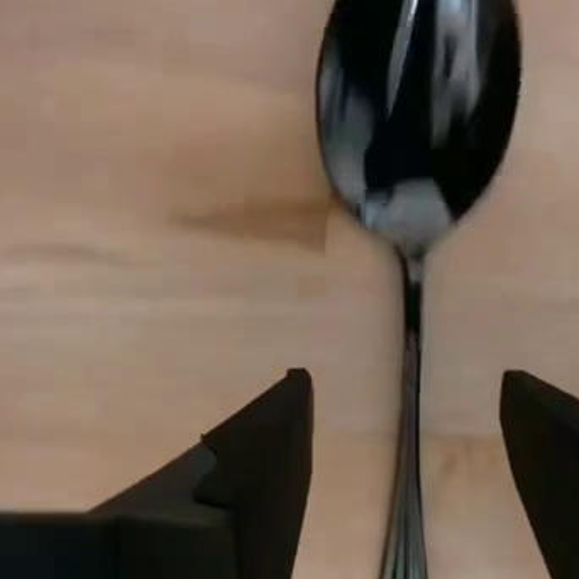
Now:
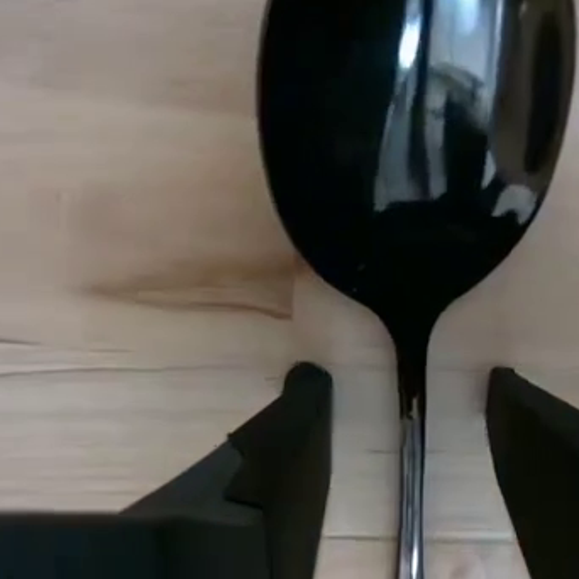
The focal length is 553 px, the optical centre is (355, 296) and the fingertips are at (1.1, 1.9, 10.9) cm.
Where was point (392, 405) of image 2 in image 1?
[397, 324]
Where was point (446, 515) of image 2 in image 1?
[436, 414]
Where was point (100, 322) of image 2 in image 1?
[179, 248]
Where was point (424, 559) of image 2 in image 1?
[420, 472]
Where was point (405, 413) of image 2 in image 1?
[407, 339]
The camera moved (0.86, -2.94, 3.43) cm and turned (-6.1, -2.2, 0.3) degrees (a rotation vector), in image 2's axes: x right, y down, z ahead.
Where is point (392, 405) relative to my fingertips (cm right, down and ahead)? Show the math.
Same point in image 1: (397, 324)
Lens distortion: small
With the camera's turn undone = (397, 324) rotated by (6.1, 2.2, -0.3) degrees = (418, 265)
Shift in y = 265 - 405 = -140 px
Pixels from centre = 265 - 296 = -31 px
Depth = (focal length * move down - pixels from centre * move ahead) / shift = (553 * (-2.94) - (-31) * 3.43) / (-140) = (-1625.82 - (-106.33)) / (-140) = -1519.49 / (-140) = 10.9 cm
Right of the camera = (x - centre x) * depth / focal length = (392 - 355) * 10.9 / 553 = 0.7 cm
Down from the camera = (y - centre y) * depth / focal length = (405 - 296) * 10.9 / 553 = 2.1 cm
From the fingertips = (right, down, depth) - fingertips = (0.7, 2.1, 10.9) - (1.1, 1.9, 10.9) = (-0.4, 0.2, 0.0) cm
Between the fingers? yes
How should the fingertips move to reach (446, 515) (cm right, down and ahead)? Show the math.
Same point in image 1: (436, 414)
Lens distortion: small
With the camera's turn undone = (436, 414) rotated by (6.1, 2.2, -0.3) degrees = (457, 354)
Shift in y = 354 - 515 = -161 px
Pixels from centre = 354 - 296 = 58 px
Depth = (focal length * move down - pixels from centre * move ahead) / shift = (553 * (-2.94) - 58 * 3.43) / (-161) = (-1625.82 - 198.94) / (-161) = -1824.76 / (-161) = 11.3 cm
Right of the camera = (x - centre x) * depth / focal length = (446 - 355) * 11.3 / 553 = 1.9 cm
Down from the camera = (y - centre y) * depth / focal length = (515 - 296) * 11.3 / 553 = 4.5 cm
From the fingertips = (right, down, depth) - fingertips = (1.9, 4.5, 11.3) - (1.1, 1.9, 10.9) = (0.8, 2.6, 0.4) cm
Between the fingers? no
